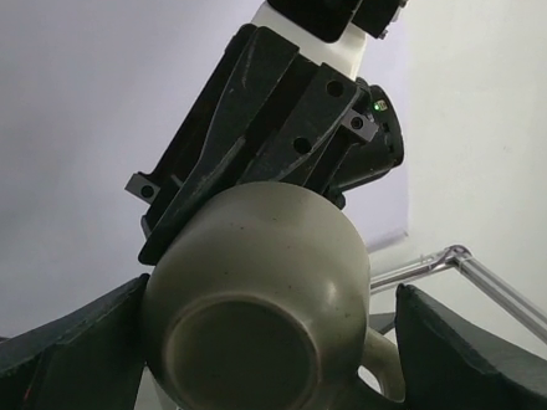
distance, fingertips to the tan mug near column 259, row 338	4.3 cm
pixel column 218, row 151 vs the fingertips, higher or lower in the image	higher
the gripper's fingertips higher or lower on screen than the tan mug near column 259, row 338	higher
